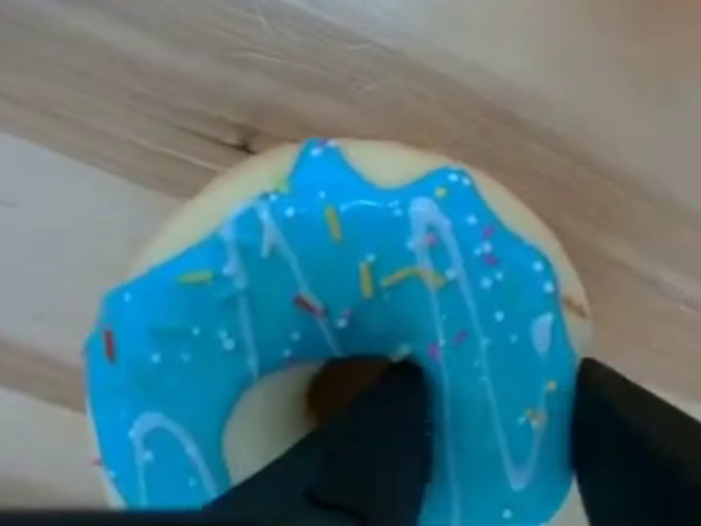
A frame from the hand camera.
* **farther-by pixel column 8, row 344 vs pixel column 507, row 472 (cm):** 3
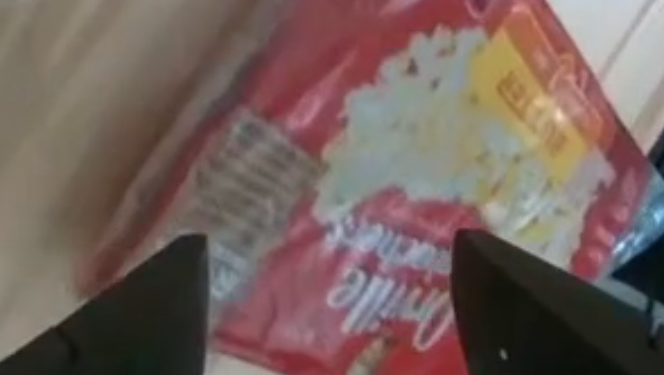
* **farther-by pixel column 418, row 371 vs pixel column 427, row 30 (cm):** 5
